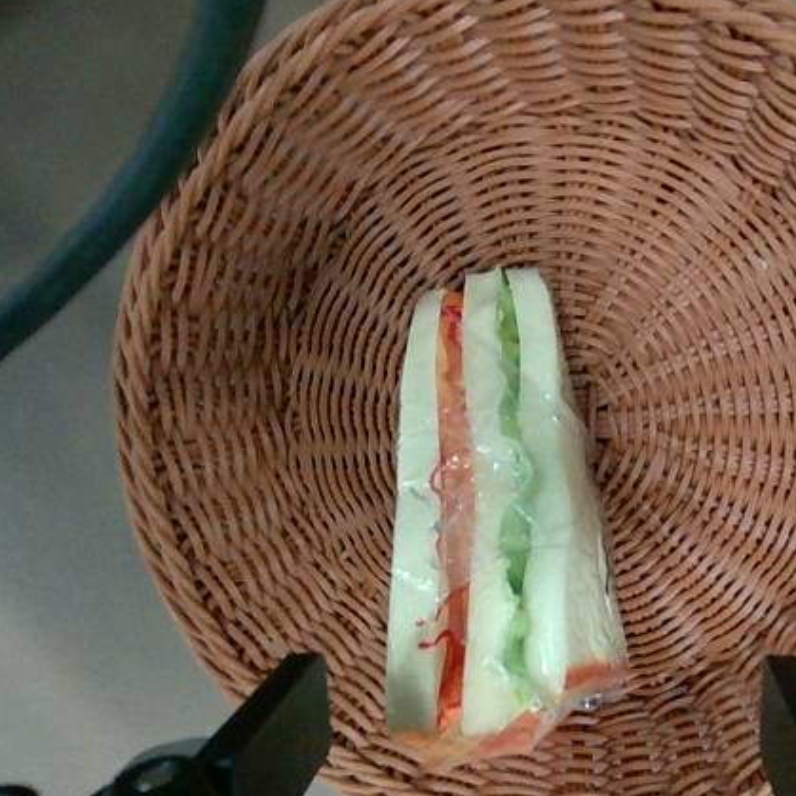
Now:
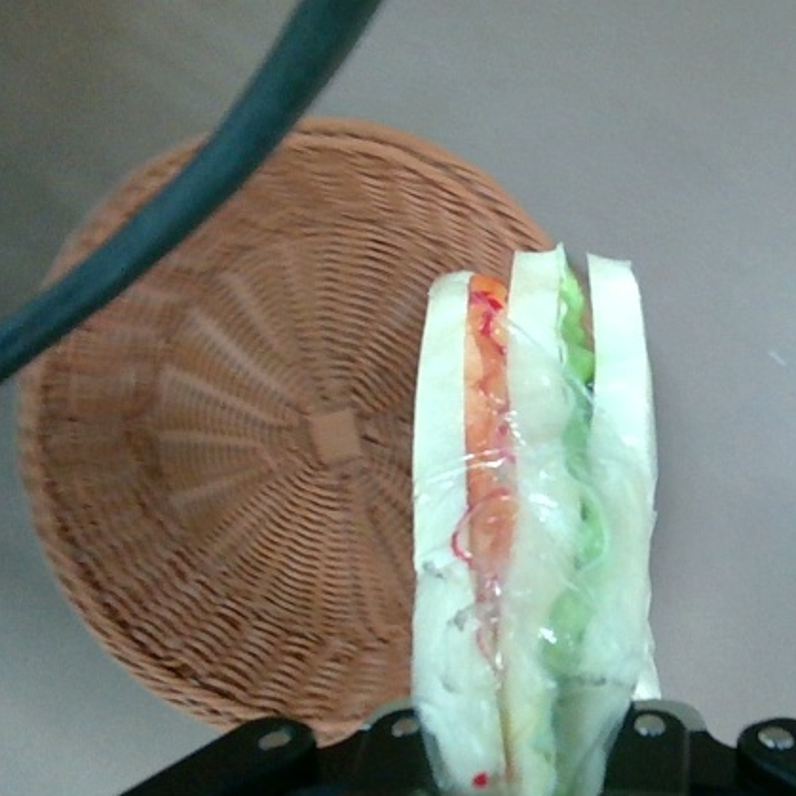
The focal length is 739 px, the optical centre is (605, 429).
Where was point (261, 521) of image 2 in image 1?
hidden
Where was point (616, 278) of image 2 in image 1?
moved
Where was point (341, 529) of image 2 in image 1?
hidden
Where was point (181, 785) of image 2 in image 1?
on the gripper
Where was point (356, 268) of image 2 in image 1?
[629, 194]
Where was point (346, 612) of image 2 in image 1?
hidden
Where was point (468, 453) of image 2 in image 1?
moved
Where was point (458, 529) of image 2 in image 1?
moved
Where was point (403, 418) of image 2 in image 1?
[646, 419]
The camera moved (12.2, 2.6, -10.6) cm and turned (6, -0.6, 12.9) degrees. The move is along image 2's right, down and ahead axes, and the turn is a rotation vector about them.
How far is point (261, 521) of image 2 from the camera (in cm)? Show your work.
Same point in image 1: hidden, so can't triangulate
Depth ≈ 38.8 cm
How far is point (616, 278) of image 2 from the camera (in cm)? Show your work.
Same point in image 1: it moved, so can't triangulate
Depth ≈ 15.9 cm
